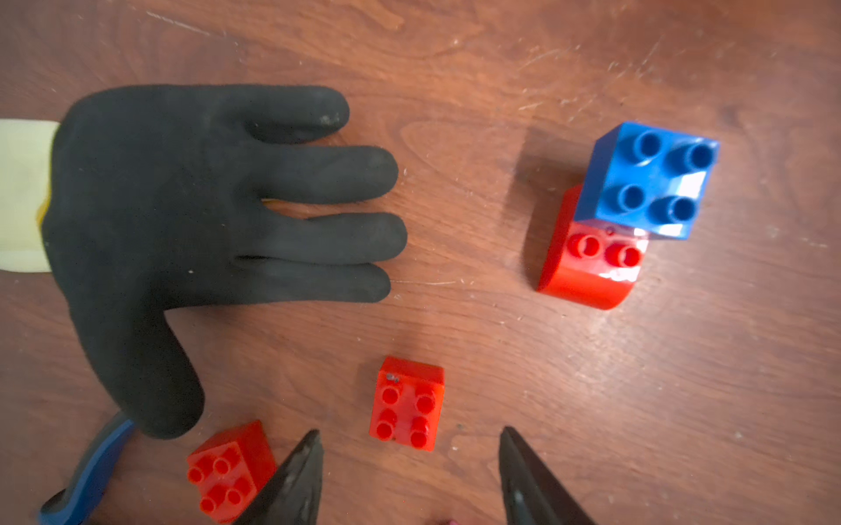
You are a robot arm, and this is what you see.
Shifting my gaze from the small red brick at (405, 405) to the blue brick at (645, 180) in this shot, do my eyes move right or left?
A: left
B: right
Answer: B
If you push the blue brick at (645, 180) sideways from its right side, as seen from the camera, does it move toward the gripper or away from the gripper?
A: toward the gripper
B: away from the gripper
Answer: A
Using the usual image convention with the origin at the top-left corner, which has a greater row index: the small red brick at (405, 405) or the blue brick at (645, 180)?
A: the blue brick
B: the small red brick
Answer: B
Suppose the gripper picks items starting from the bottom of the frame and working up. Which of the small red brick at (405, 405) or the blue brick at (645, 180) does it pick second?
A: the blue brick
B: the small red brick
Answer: A
